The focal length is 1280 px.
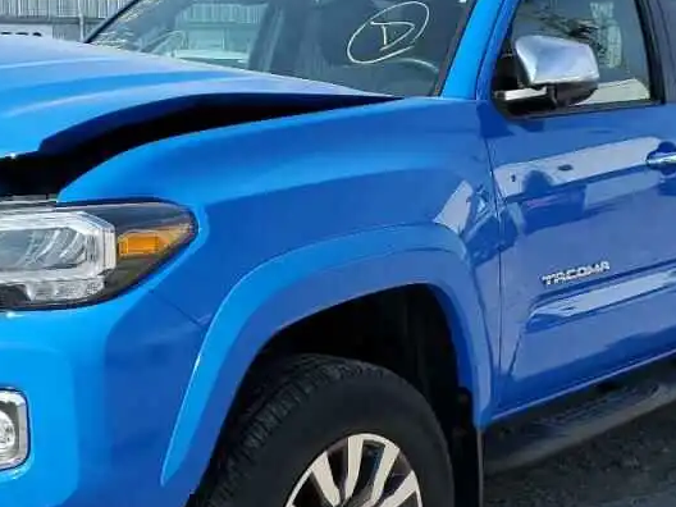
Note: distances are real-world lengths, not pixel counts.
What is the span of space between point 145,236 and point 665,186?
215cm

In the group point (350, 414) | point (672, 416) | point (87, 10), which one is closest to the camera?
point (350, 414)

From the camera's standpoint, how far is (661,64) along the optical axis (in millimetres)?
4307

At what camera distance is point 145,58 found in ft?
10.9

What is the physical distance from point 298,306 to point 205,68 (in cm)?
86

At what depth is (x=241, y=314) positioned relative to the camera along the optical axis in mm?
2548

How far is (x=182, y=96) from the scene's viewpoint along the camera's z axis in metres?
2.71

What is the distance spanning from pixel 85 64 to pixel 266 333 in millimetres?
838

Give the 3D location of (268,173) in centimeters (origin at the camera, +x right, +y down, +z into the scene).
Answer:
(-15, -17, 270)

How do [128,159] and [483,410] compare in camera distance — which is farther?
[483,410]

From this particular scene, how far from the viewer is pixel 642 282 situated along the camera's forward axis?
13.1 ft

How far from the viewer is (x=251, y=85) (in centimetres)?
297

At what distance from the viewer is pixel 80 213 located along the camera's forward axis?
240 cm

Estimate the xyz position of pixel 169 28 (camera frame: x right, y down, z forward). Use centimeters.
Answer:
(-55, -74, 422)

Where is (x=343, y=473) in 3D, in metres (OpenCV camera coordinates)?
(0.01, 0.49, 2.87)

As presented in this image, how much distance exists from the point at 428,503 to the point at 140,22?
2.09 meters

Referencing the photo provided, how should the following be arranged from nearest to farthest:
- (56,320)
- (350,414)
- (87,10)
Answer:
(56,320)
(350,414)
(87,10)

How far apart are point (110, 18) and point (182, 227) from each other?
225 cm

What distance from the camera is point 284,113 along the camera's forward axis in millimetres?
2970

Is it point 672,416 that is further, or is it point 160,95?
point 672,416

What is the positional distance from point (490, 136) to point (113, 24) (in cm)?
168

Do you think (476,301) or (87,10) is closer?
(476,301)

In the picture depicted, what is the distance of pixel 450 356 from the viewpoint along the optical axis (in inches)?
127
